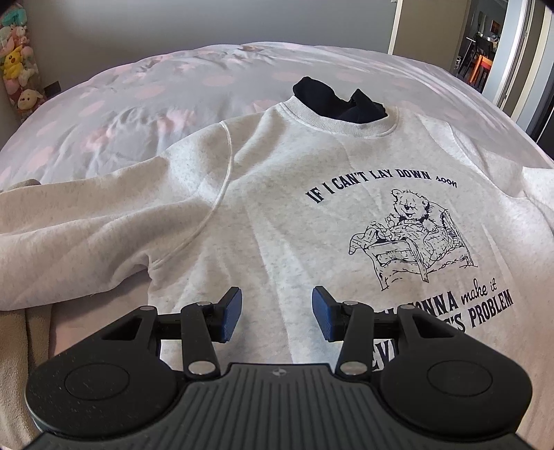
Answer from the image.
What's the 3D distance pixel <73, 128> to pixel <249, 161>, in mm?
418
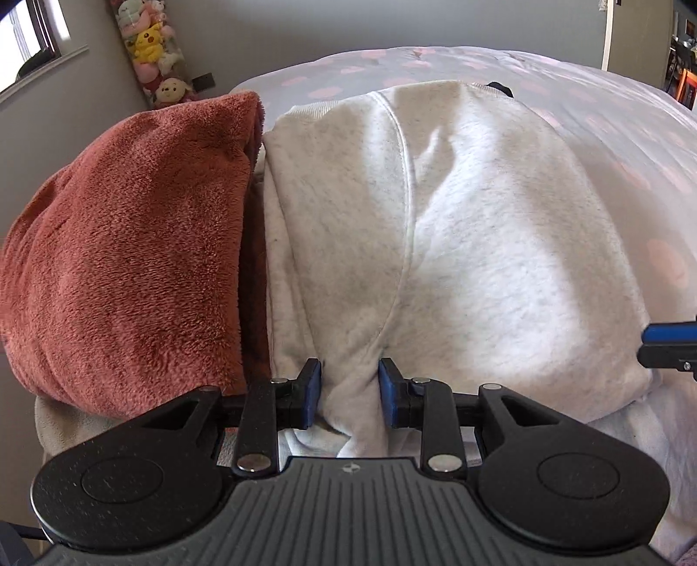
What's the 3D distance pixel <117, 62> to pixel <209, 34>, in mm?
505
